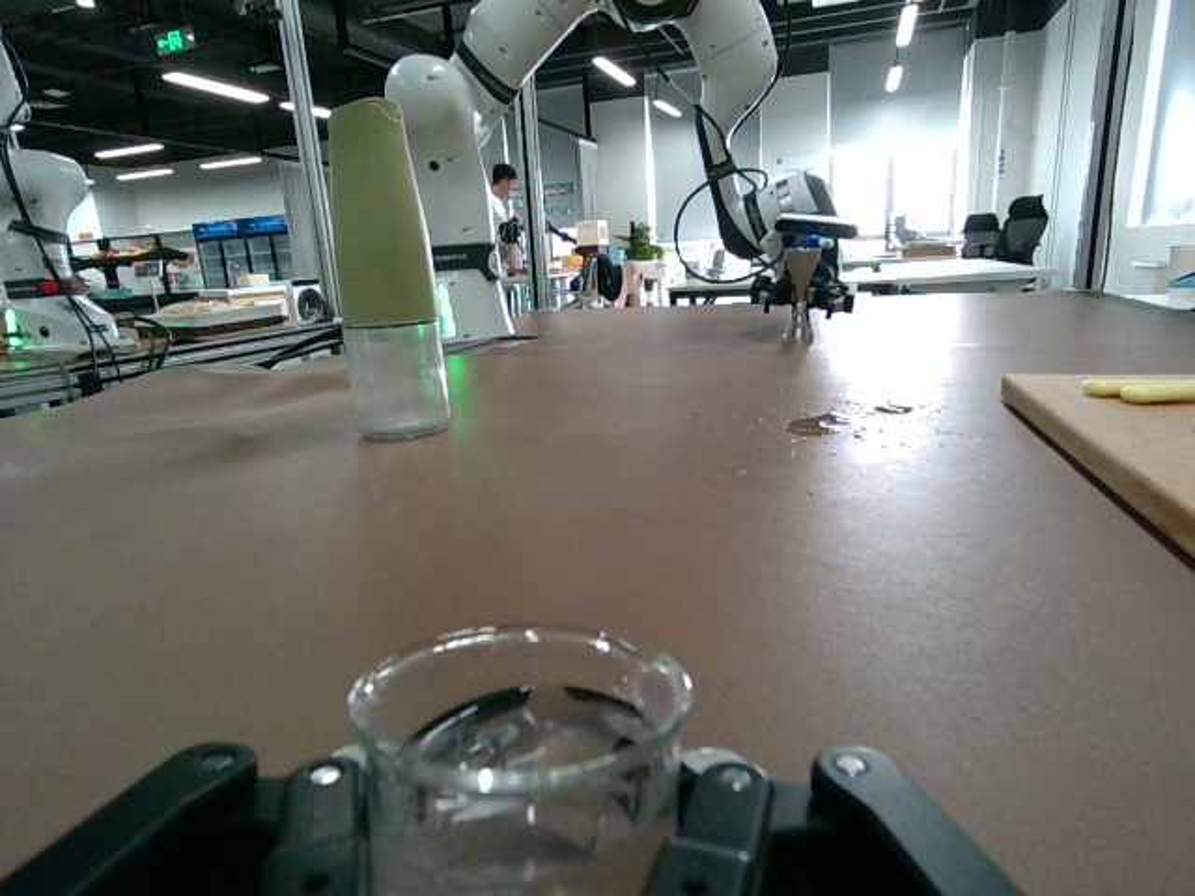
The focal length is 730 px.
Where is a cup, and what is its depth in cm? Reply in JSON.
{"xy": [520, 745], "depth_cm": 15.0}
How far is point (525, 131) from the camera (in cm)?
163.6
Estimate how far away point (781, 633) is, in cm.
23.6
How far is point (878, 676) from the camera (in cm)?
20.9
